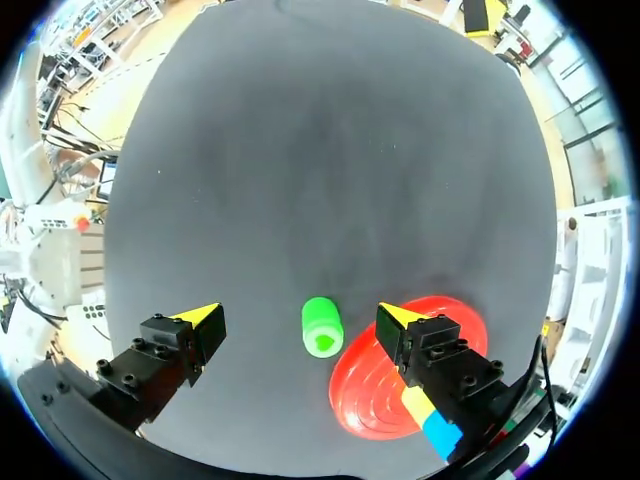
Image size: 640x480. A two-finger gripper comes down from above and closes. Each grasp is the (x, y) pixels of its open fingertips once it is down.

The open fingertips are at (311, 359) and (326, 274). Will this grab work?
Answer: Yes

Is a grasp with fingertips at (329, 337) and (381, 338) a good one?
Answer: No

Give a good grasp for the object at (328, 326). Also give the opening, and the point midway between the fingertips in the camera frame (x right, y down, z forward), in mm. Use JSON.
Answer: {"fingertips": [[288, 320], [353, 317]], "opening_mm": 44, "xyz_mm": [9, 58, 133]}

